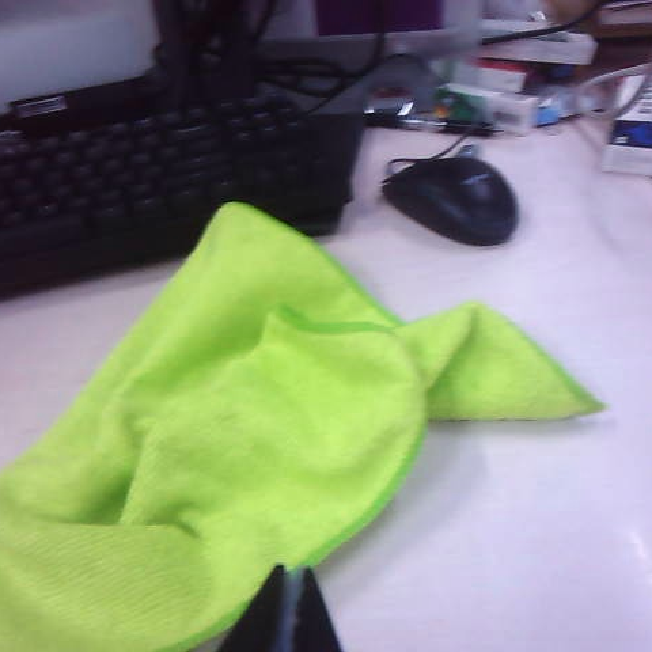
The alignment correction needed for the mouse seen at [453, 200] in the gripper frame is 7.0 cm to the right and 3.9 cm down.
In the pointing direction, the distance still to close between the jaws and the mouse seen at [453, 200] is 31.7 cm.
